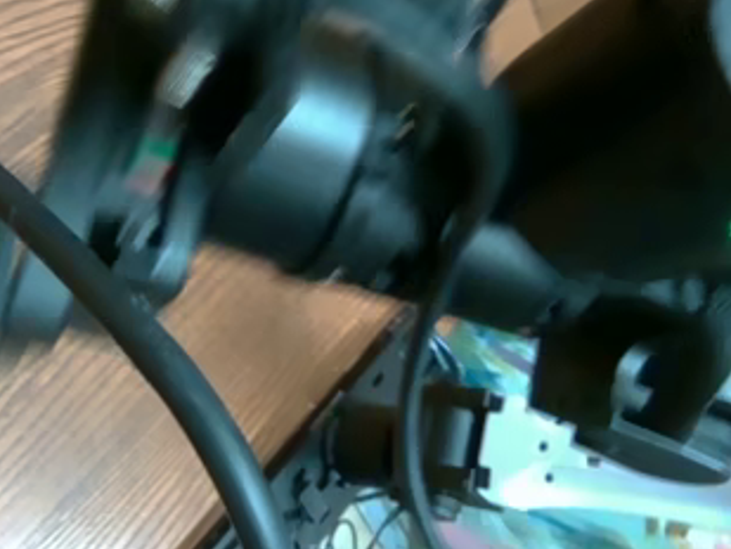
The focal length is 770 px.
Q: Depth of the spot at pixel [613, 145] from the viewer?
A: The range from the camera to the spot at pixel [613, 145] is 13.9 centimeters.
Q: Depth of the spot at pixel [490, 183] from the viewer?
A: The range from the camera to the spot at pixel [490, 183] is 16.1 centimeters.
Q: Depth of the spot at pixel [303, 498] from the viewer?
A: The range from the camera to the spot at pixel [303, 498] is 54.6 centimeters.
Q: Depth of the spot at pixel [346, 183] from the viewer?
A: The range from the camera to the spot at pixel [346, 183] is 15.6 centimeters.
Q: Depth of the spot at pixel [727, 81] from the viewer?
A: The range from the camera to the spot at pixel [727, 81] is 11.9 centimeters.
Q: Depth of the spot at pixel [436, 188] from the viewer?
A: The range from the camera to the spot at pixel [436, 188] is 17.0 centimeters.
